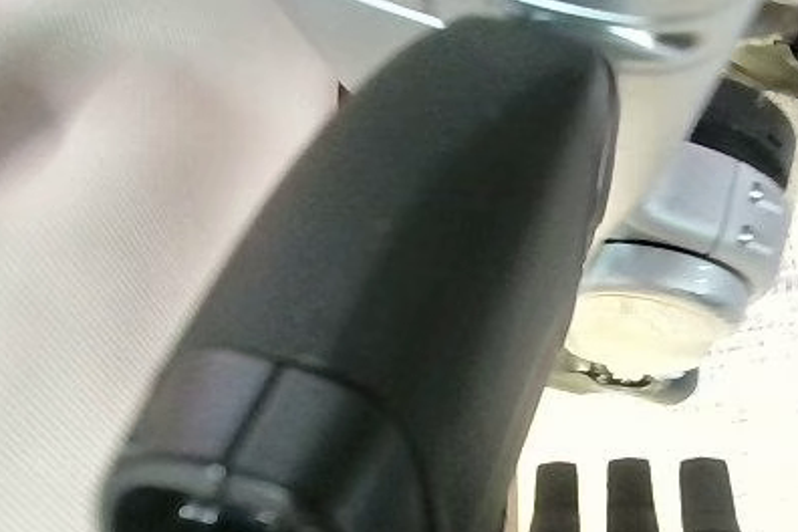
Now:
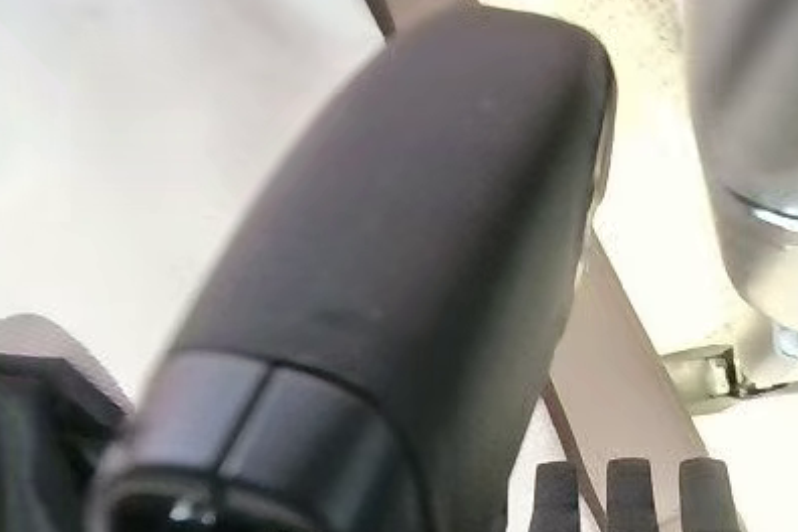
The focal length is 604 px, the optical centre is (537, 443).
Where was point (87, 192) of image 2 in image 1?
out of view
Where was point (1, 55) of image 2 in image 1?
out of view
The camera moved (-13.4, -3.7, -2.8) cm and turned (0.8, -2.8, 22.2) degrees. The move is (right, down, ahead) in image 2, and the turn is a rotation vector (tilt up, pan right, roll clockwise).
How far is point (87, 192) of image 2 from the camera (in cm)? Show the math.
Match in image 1: out of view, so can't triangulate
Depth ≈ 29.4 cm
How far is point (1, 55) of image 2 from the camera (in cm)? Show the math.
Match in image 1: out of view, so can't triangulate
Depth ≈ 29.7 cm
